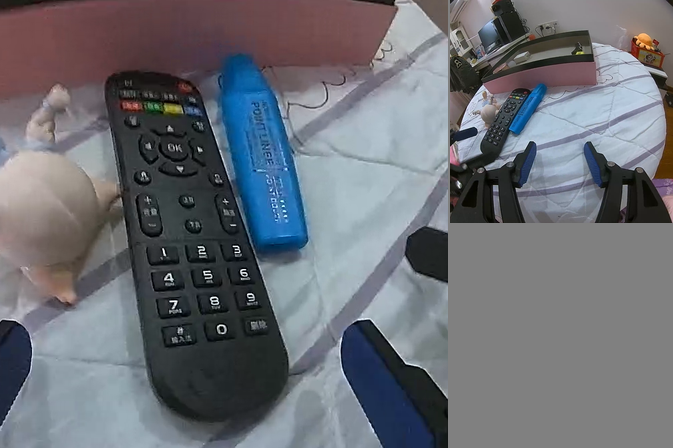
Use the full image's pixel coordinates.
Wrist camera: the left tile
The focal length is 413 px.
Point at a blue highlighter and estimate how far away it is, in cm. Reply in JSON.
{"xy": [260, 152], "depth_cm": 16.4}
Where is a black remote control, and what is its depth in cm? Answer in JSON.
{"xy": [195, 249], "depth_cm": 13.4}
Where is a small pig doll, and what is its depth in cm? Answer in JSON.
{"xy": [17, 187], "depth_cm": 11.9}
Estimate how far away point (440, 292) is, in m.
0.15
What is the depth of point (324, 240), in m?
0.16
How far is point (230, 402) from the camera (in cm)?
10.9
